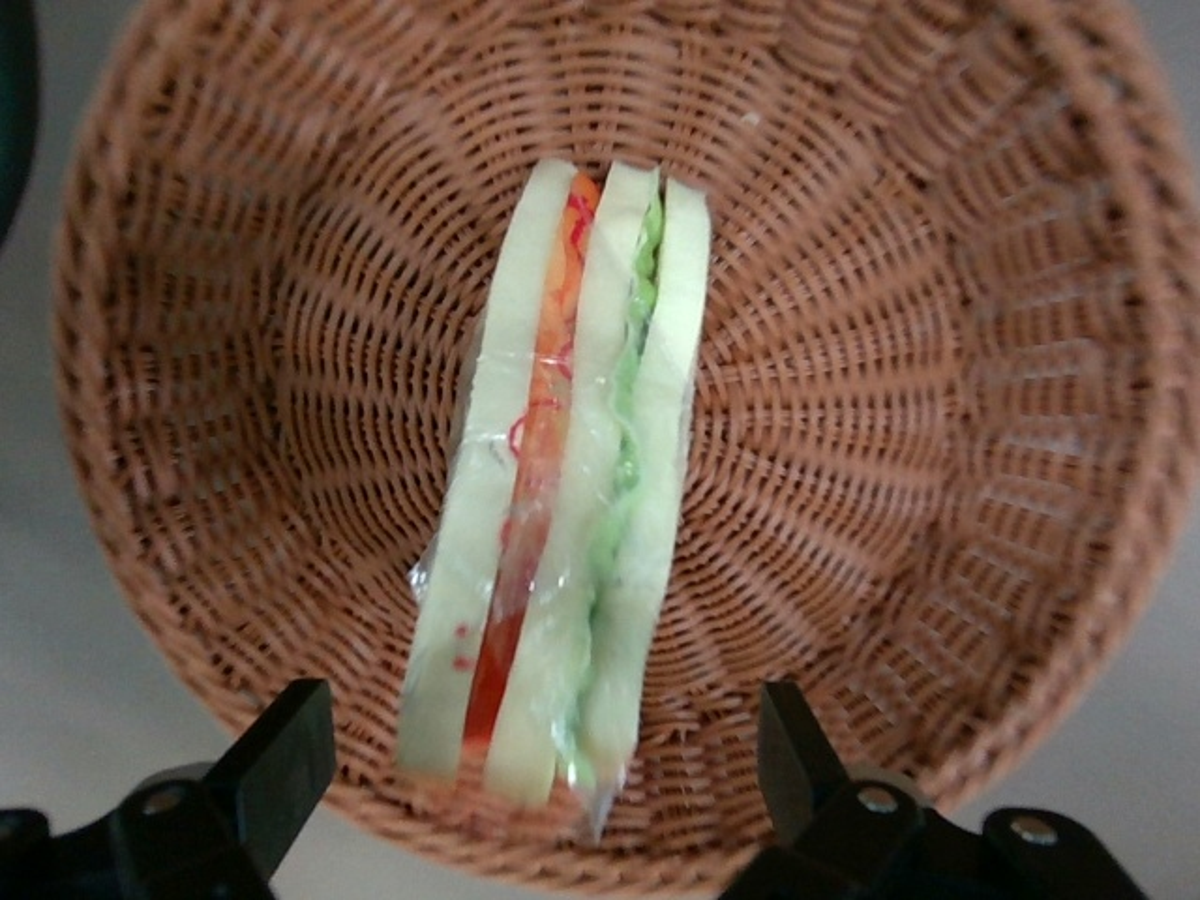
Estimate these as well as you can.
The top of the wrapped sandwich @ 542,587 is 0.13 m above the work surface.
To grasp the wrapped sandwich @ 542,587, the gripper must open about 0.05 m.
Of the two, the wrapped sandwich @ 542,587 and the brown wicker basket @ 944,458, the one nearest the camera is the wrapped sandwich.
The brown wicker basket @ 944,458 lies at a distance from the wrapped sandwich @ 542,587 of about 0.14 m.
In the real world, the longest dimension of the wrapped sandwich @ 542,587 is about 0.15 m.
